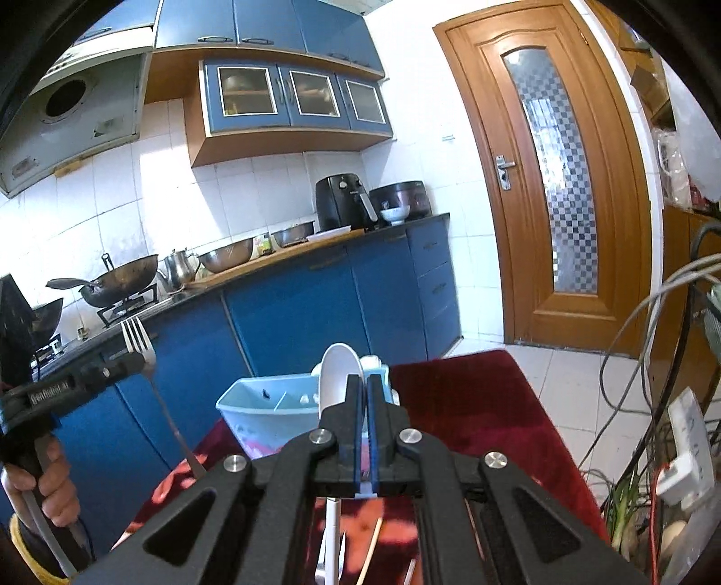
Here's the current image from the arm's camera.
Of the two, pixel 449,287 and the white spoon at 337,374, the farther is pixel 449,287.
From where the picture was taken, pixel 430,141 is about 1325 mm away.
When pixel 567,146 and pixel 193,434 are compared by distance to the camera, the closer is pixel 193,434.
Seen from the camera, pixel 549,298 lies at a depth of 1218 mm.
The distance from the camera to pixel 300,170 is 1371 mm.
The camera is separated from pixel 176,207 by 951 mm.
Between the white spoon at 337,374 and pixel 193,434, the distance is 746 mm.
